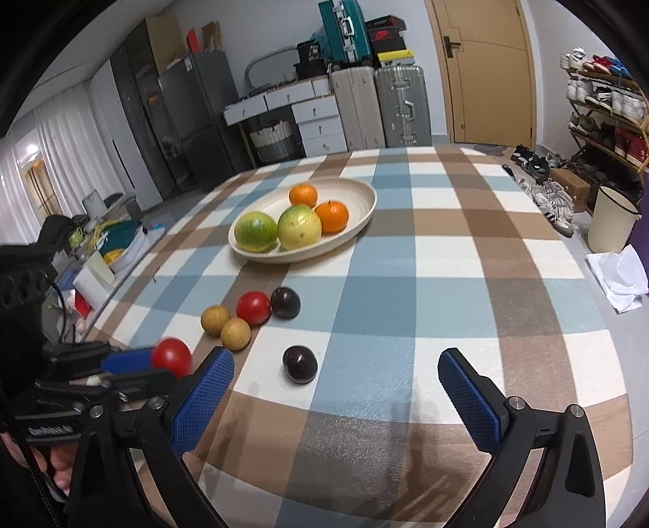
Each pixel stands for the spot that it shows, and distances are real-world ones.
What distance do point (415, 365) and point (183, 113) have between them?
255.3 cm

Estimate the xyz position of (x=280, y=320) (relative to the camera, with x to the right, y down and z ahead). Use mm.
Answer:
(-49, 34, 214)

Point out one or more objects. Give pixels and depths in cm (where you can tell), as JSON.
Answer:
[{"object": "dark plum", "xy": [299, 364], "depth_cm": 15.8}, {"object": "white bin", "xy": [610, 219]}, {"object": "round table", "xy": [465, 259], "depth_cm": 22.0}]

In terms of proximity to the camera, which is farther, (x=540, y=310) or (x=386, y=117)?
(x=386, y=117)

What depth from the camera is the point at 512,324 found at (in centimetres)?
15.9

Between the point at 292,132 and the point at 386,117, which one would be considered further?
the point at 292,132

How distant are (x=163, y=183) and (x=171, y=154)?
448 millimetres

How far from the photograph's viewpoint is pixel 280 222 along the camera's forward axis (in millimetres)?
250

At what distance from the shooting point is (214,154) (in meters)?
1.853

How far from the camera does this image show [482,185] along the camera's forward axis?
12.84 inches

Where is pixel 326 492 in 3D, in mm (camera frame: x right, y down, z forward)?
(-6, 124, 108)

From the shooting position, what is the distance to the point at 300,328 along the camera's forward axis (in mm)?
204

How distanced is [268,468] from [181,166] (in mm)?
2948

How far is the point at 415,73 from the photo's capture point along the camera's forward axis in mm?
1160

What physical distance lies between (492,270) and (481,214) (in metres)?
0.105

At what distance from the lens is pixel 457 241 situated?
0.242 meters

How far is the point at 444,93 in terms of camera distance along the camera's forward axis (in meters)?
1.537

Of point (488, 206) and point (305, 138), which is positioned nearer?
point (488, 206)
